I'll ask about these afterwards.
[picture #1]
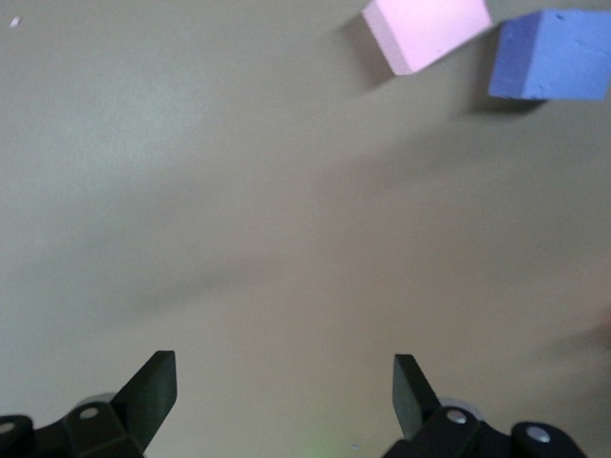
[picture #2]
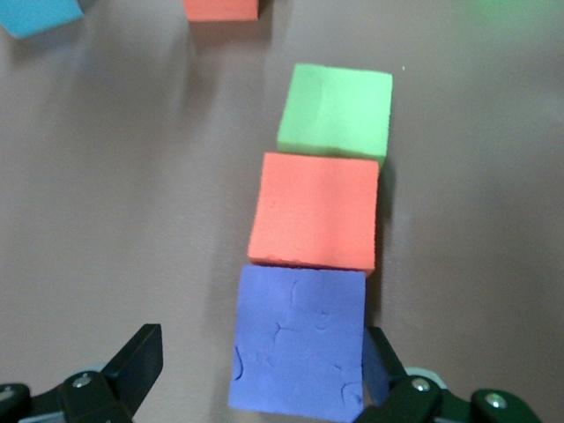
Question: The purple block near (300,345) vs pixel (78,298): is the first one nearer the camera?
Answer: yes

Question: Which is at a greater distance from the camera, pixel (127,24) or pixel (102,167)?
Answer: pixel (127,24)

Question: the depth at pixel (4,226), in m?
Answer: approx. 0.23 metres

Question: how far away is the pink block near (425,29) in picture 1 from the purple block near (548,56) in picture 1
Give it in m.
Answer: approx. 0.10 metres

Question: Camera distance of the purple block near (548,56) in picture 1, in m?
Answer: approx. 0.27 metres

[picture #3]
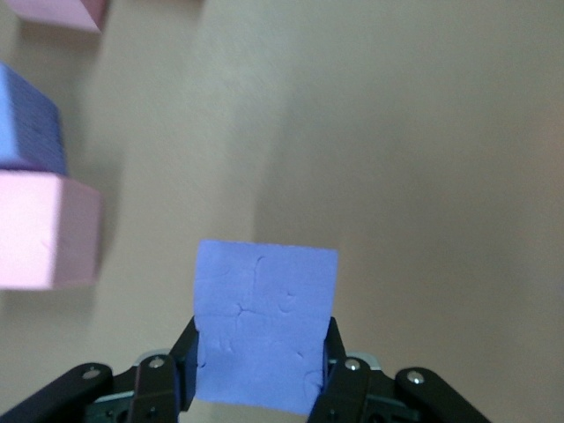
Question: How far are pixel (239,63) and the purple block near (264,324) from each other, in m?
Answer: approx. 0.22 metres

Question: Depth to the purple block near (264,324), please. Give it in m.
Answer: approx. 0.13 metres

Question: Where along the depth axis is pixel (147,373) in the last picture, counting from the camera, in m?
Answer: approx. 0.11 metres

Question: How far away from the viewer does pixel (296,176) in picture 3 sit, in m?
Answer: approx. 0.27 metres

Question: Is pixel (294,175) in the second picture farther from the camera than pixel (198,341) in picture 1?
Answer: no

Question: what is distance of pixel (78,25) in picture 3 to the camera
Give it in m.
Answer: approx. 0.26 metres

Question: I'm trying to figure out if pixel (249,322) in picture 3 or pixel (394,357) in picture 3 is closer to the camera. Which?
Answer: pixel (249,322) in picture 3

